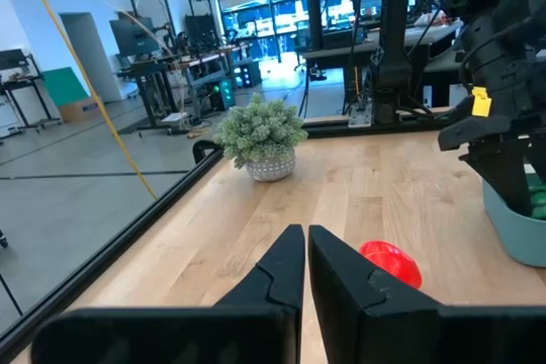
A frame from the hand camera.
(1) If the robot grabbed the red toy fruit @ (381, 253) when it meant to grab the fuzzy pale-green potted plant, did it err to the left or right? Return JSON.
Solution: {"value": "right"}
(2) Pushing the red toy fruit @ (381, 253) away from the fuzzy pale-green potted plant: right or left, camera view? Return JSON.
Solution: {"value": "right"}
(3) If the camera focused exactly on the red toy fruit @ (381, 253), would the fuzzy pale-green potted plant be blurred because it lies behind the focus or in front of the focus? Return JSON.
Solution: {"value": "behind the focus"}
